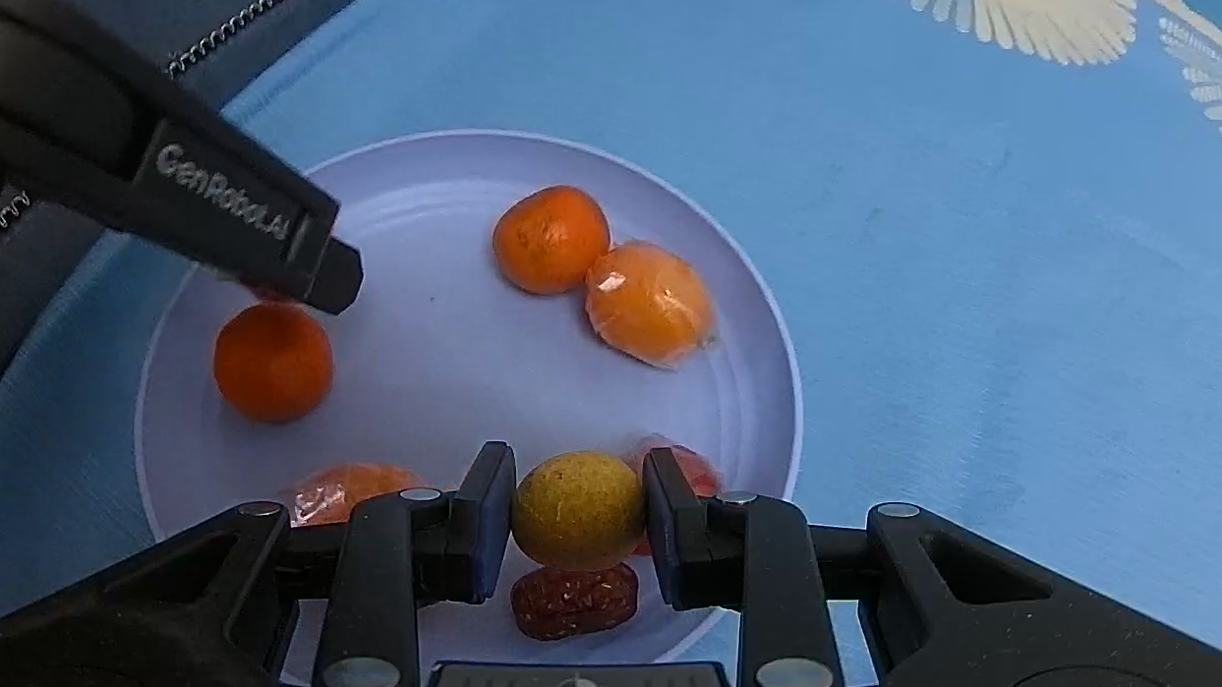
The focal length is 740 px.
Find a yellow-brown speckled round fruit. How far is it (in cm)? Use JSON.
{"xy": [577, 513], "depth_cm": 12.4}
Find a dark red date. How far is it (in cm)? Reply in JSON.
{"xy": [555, 605], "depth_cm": 17.7}
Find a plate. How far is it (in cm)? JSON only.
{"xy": [446, 358], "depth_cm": 23.3}
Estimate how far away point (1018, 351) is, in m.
0.24
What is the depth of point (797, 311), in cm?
25.5
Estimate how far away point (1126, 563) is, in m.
0.19
